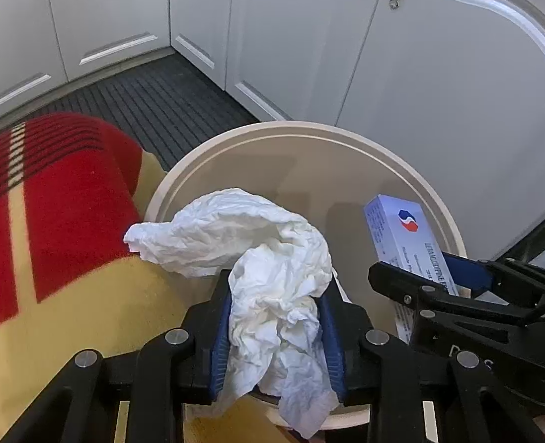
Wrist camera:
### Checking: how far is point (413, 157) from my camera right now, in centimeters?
53.2 centimeters from the camera.

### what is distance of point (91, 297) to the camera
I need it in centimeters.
About 11.1 centimeters from the camera.

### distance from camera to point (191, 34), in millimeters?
It's roughly 949 millimeters from the lens.

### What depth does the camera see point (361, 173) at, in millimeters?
312 millimeters.

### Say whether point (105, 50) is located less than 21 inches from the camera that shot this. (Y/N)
N

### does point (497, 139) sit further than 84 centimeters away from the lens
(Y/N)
N

